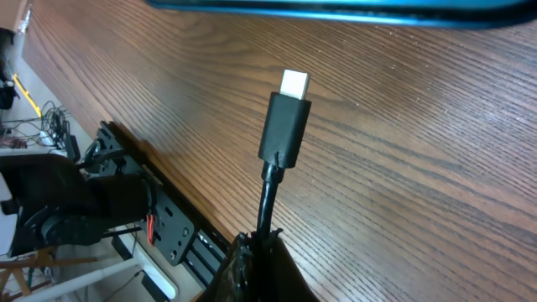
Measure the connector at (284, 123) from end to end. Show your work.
Actual size ~ 2.9 cm
Edges: (274, 166), (298, 71)
Size in pixels = sqrt((298 - 274)**2 + (166 - 71)**2) = 98 px
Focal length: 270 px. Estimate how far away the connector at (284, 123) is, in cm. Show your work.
Depth = focal length * actual size / size in pixels = 270 * 2.9 / 98 = 8.0 cm
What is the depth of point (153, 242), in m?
0.345
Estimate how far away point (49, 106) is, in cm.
256.8
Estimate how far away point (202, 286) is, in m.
0.319
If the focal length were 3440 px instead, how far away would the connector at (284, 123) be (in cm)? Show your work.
Depth = focal length * actual size / size in pixels = 3440 * 2.9 / 98 = 101.8 cm
